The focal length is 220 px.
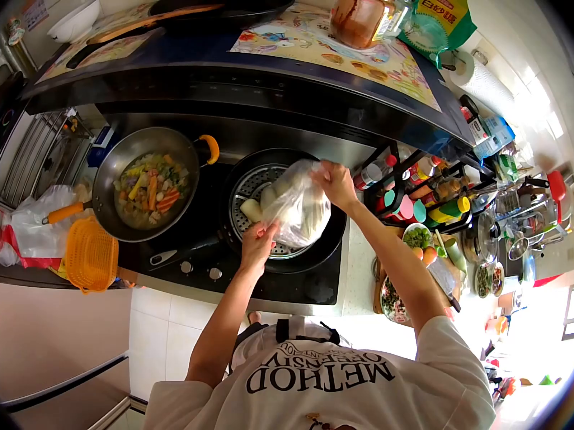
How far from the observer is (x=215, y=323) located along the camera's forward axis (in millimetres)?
348

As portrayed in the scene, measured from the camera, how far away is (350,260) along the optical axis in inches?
28.24

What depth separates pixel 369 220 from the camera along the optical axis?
1.298 feet

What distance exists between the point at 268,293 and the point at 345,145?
630 millimetres

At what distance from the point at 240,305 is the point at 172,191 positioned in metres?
0.385

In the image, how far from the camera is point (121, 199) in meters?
0.522

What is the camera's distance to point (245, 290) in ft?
1.257

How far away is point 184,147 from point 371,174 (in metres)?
0.580

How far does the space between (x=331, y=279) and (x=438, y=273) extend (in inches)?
19.29

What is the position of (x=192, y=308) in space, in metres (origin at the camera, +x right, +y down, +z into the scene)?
(-0.629, 0.642, 1.301)

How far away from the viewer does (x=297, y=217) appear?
0.481m

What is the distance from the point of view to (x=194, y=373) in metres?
0.278

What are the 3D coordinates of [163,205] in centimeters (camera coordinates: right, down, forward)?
(-34.4, -2.4, 54.5)

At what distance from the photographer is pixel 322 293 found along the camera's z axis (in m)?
0.667

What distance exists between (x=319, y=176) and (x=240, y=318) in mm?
328

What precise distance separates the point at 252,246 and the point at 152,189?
1.185 feet

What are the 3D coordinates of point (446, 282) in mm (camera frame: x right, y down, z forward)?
(676, 289, 719)

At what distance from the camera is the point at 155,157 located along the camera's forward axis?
1.924 ft
